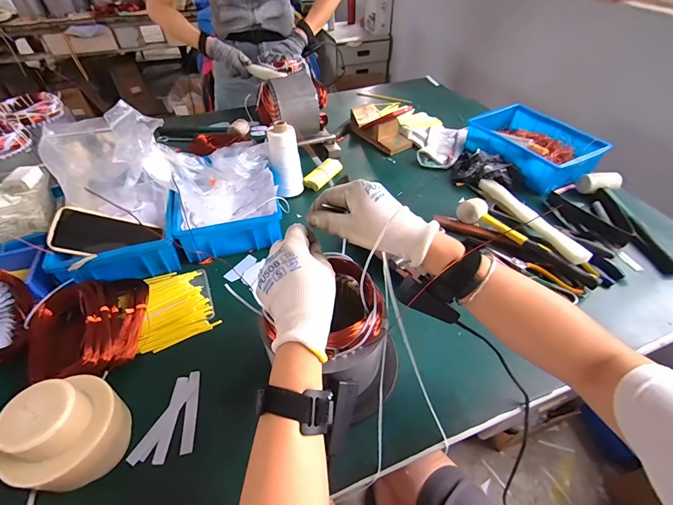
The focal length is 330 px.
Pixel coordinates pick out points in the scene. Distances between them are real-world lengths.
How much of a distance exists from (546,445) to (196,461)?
119.8cm

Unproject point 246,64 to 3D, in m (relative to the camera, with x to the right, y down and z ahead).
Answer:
(-0.284, -0.590, 1.039)

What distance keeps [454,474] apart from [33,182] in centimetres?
101.0

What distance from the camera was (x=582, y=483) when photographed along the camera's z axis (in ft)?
3.488

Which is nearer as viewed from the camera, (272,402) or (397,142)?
(272,402)

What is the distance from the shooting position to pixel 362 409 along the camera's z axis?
0.445 m

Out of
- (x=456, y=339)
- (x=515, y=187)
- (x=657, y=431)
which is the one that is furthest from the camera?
(x=515, y=187)

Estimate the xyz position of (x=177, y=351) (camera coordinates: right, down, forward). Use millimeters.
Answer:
(-256, 159, 532)

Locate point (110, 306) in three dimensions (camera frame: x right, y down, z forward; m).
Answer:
(-0.368, 0.087, 0.539)

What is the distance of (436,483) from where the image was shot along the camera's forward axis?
2.002 feet

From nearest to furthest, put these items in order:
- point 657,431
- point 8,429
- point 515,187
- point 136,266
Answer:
point 657,431
point 8,429
point 136,266
point 515,187

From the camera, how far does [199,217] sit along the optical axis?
0.664 meters

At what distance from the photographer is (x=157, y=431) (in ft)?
1.465

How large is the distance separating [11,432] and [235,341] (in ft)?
0.870

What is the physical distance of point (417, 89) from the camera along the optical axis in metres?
1.414

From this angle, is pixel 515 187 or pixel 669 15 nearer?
pixel 515 187

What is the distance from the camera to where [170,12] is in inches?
40.20

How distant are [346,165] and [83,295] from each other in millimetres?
698

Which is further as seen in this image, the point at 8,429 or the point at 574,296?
the point at 574,296

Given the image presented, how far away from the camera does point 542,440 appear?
3.747 ft

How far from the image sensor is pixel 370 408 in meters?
0.446

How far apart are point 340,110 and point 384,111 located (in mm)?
265

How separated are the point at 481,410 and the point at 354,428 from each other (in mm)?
190
